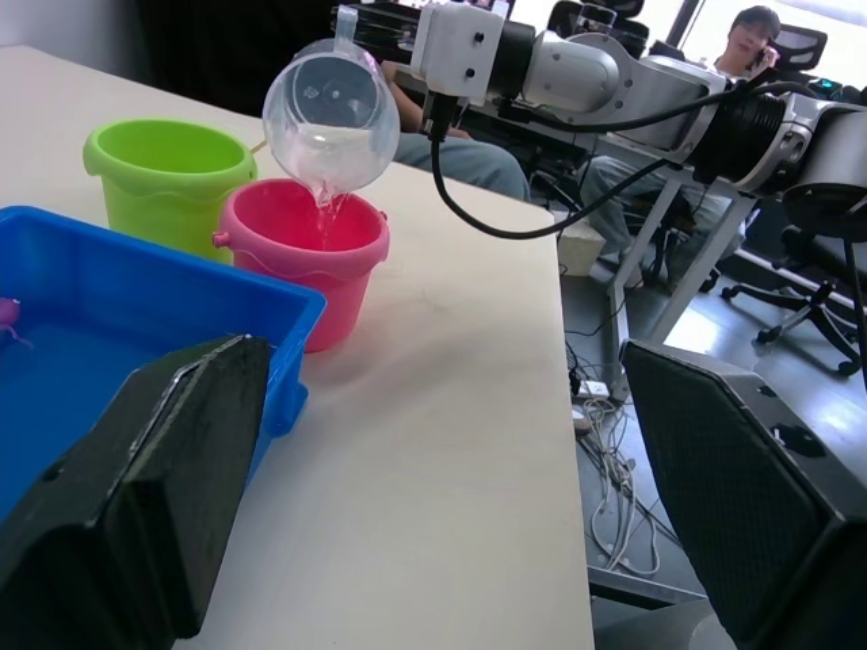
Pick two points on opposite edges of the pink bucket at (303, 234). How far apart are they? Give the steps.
Physical size ~ 10.3 cm
Endpoints: (256, 181), (361, 301)
Size in the image = sqrt((361 - 256)**2 + (301 - 181)**2) = 159 px
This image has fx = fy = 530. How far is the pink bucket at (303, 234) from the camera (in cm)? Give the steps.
Depth = focal length * physical size / size in the image = 530 * 10.3 / 159 = 34.3 cm
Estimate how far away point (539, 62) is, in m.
0.300
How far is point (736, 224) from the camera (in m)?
1.088
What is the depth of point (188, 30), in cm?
91.3
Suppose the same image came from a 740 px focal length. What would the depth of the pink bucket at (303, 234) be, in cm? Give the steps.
Depth = focal length * physical size / size in the image = 740 * 10.3 / 159 = 47.9 cm
